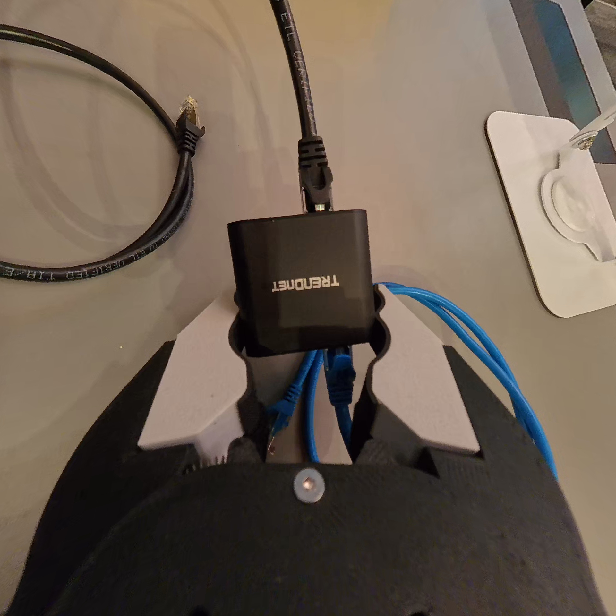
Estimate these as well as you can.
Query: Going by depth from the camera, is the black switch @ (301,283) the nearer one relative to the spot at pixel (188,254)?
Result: yes
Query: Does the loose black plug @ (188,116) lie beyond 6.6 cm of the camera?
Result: yes
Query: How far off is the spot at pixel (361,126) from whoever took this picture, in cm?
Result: Somewhere near 22 cm.
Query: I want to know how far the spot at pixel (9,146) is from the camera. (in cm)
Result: Roughly 14 cm.
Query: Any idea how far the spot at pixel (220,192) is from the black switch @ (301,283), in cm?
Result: Looks like 12 cm.
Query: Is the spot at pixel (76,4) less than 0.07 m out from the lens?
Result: no
